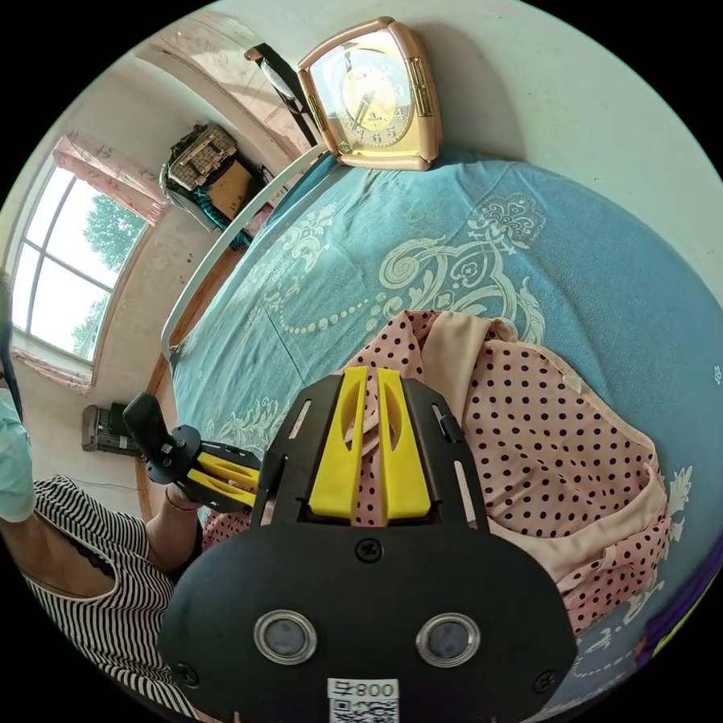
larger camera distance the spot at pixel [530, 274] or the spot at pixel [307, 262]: the spot at pixel [307, 262]
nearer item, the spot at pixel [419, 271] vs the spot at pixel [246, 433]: the spot at pixel [419, 271]
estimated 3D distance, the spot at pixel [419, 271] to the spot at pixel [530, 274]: 7.2 in
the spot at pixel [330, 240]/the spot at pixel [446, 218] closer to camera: the spot at pixel [446, 218]
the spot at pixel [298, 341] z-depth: 17.7 in
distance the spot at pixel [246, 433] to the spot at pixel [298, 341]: 9.3 in
